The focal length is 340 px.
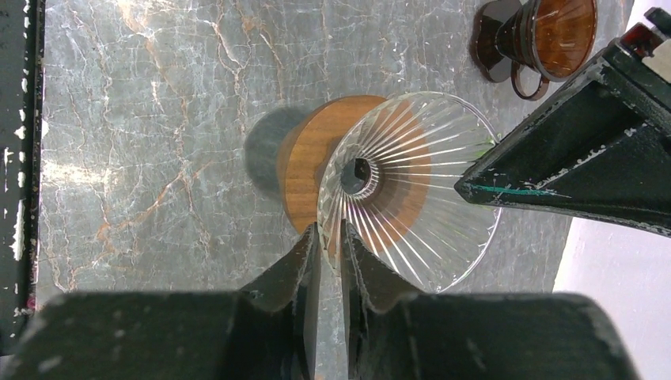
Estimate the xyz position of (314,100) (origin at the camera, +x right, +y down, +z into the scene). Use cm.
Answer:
(-1.9, -8.8, 33.0)

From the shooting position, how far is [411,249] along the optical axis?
7.60 inches

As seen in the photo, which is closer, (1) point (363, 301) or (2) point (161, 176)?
(1) point (363, 301)

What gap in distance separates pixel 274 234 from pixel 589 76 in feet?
0.928

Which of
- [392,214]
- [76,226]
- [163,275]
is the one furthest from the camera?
[163,275]

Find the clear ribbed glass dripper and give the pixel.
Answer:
(411, 198)

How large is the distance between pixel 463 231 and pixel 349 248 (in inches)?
4.20

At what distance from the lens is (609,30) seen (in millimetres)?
507

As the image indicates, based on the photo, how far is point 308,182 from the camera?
0.610 ft

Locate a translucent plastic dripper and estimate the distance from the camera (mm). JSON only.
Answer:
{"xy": [558, 27], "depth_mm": 381}

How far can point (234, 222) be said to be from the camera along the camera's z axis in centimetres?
32.1

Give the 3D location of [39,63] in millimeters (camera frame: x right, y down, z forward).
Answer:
(-206, -89, 237)

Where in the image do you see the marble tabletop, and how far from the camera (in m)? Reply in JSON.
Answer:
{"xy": [142, 119], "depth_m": 0.271}

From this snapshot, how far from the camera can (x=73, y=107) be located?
25.0 cm

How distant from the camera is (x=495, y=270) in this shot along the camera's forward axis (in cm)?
50.8

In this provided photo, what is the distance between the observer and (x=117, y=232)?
0.280 m

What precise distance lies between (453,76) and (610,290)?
446 mm

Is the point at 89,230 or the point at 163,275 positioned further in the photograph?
the point at 163,275

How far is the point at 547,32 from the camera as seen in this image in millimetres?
389
